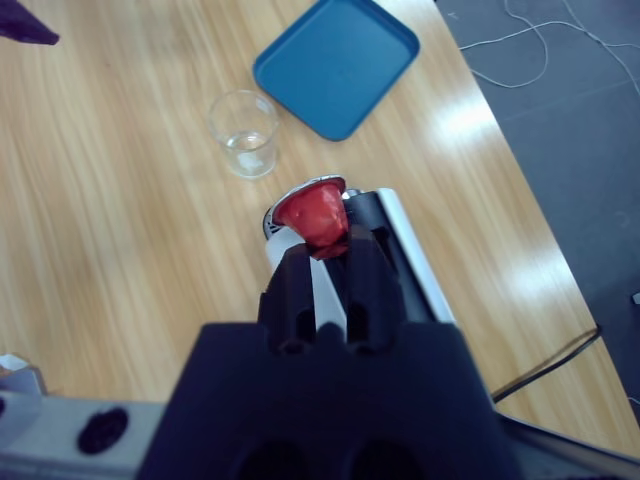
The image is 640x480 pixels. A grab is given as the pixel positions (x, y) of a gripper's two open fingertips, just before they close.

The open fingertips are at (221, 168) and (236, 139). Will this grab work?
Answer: Yes

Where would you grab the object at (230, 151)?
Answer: [[221, 166], [234, 140]]

